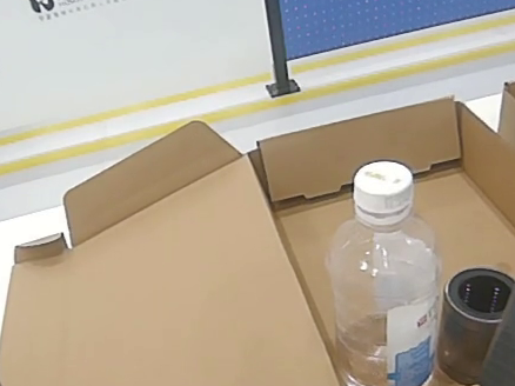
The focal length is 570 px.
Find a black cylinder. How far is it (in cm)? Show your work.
Location: (475, 293)
Edge pixels: (446, 373), (487, 269)
Apparent size = sqrt((487 - 446)^2 + (373 - 269)^2) = 112 px
Actual size: about 7.9 cm
Depth = focal length * actual size / apparent size = 570 * 7.9 / 112 = 40.2 cm
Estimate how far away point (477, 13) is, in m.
2.520
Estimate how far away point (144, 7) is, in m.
2.284
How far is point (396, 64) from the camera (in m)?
2.473
